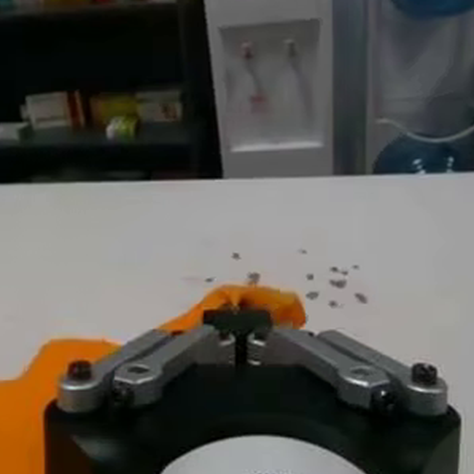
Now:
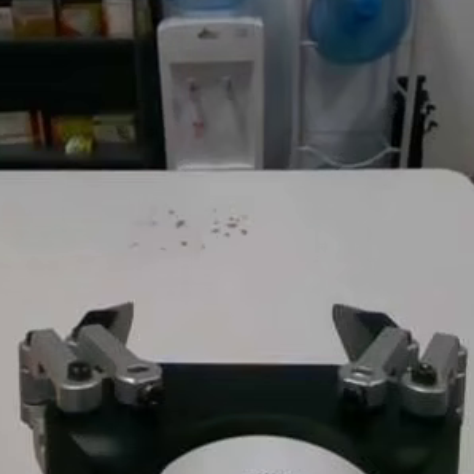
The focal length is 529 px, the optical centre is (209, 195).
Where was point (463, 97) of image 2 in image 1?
out of view
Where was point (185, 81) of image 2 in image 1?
[239, 48]
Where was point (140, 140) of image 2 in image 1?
[188, 119]
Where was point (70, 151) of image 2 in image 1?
[112, 135]
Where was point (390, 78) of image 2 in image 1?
out of view
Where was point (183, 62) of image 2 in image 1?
[236, 25]
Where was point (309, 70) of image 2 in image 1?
[383, 27]
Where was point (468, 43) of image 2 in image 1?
out of view
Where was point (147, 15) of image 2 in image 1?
out of view
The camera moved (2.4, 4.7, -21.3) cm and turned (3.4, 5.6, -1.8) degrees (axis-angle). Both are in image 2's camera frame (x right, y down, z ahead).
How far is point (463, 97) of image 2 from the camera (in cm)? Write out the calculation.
Match in image 1: out of view, so can't triangulate
Depth ≈ 182.7 cm
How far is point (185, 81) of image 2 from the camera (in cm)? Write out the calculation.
Match in image 1: (239, 48)
Lens distortion: small
Without the rotation = (239, 48) rotated by (-3.4, -5.6, 1.8) degrees = (191, 82)
Disparity in x = 191 - 185 = 6 px, too small to triangulate
Depth ≈ 150.1 cm
